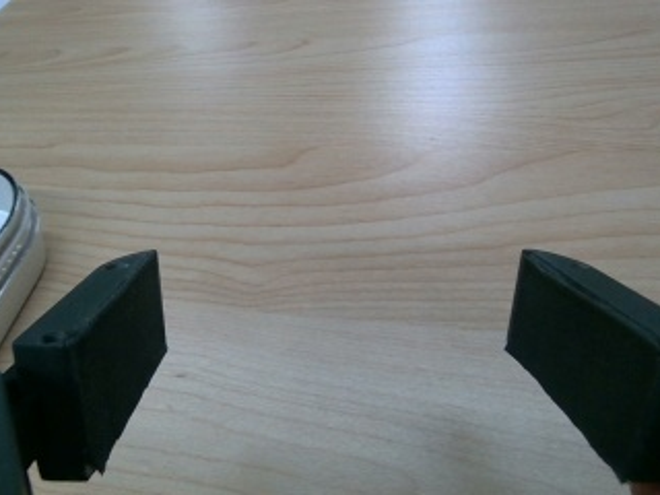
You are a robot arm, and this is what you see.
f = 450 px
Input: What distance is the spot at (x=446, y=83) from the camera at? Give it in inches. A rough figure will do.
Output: That's 9 in.
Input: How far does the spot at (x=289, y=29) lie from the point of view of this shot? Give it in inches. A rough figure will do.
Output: Roughly 11 in.
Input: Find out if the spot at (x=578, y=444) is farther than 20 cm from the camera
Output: No
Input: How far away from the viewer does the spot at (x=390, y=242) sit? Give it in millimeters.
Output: Maybe 168 mm.
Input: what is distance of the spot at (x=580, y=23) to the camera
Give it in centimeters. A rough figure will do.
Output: It's about 25 cm away.
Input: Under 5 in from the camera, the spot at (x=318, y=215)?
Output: No
